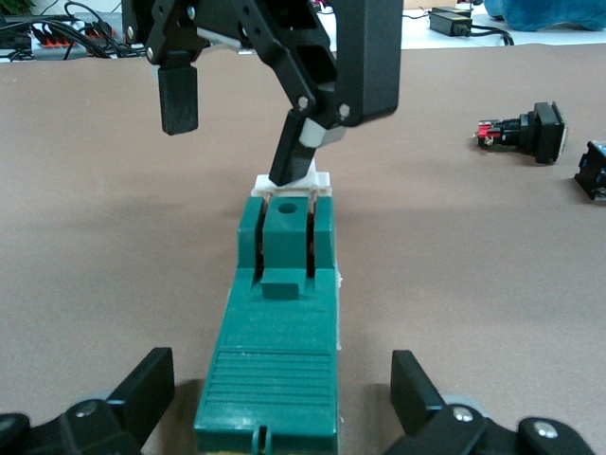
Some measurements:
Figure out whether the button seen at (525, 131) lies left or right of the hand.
right

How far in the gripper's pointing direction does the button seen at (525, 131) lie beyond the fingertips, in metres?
0.145 m

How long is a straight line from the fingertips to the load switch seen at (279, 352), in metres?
0.046 m

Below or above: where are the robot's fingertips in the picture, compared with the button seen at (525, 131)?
below

